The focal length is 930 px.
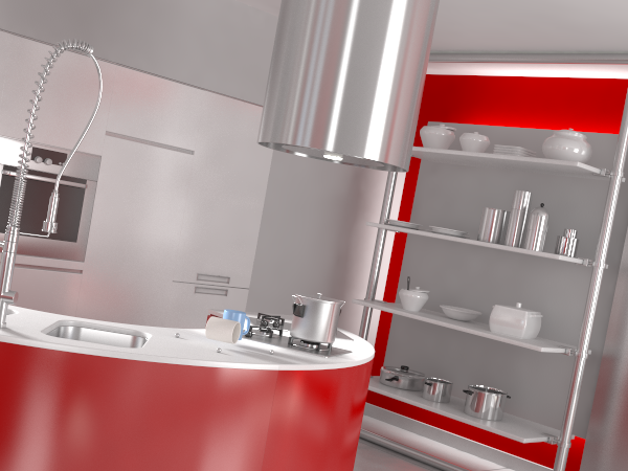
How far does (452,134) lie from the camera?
5888mm

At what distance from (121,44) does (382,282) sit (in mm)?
2697

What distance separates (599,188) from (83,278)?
119 inches

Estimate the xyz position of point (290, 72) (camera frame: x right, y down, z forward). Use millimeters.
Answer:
(-90, -637, 3703)

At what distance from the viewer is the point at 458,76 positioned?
6725mm

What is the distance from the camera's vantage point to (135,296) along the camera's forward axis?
5.54 m

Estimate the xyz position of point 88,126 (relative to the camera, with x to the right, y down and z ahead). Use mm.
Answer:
(-715, -346, 3044)

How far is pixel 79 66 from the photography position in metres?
5.13

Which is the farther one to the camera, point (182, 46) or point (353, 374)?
point (182, 46)

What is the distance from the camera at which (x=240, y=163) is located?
5.93 meters

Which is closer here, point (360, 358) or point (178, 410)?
point (178, 410)

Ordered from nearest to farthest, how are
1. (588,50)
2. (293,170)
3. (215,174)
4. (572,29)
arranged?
(572,29), (588,50), (215,174), (293,170)

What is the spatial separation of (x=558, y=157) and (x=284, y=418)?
2751 mm

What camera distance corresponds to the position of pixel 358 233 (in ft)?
22.1

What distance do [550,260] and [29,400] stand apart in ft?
12.0

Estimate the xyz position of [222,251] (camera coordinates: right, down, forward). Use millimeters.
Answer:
(-575, 105, 5924)

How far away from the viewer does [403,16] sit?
3.66 meters

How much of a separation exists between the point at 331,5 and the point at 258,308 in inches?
115

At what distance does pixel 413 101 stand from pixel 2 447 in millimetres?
2022

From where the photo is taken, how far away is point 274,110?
375 centimetres

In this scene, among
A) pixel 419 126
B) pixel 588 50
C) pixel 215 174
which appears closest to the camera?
pixel 588 50

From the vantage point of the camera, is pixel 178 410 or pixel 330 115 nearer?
pixel 178 410

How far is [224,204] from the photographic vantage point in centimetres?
589
